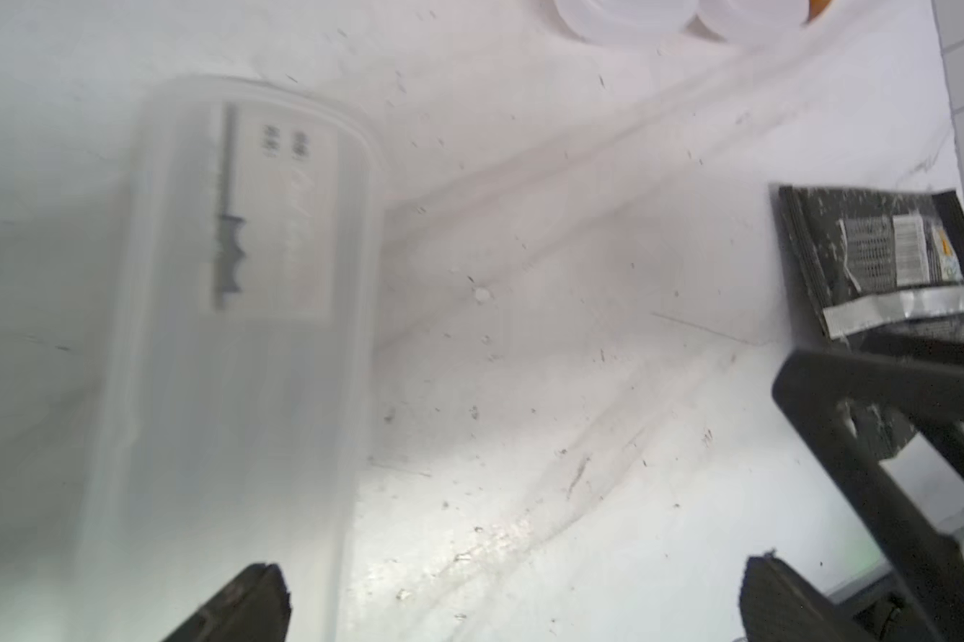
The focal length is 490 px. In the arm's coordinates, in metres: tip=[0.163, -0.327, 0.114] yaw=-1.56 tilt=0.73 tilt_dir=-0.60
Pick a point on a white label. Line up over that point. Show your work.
White label: pixel (911, 238)
Spot straight below the gripper: (373, 476)
Error right in the image ~ 0.360 m
Error up in the image ~ 0.116 m
Image right, in the arm's axes = (cos(yaw), sin(yaw)) = (cos(-1.56), sin(-1.56)) = (0.011, -1.000)
Image up, in the arm's axes = (-sin(yaw), cos(yaw)) = (1.000, 0.011)
Move = error right * image right + error up * image up = 0.360 * (0.011, -1.000) + 0.116 * (1.000, 0.011) = (0.120, -0.359) m
Target = tip + move = (0.163, -0.327) + (0.120, -0.359) = (0.283, -0.686) m
Length of the move = sqrt(0.120**2 + (-0.359)**2) = 0.379 m
Lined up before moving (within 0.02 m)? 0.379 >= 0.02, so no
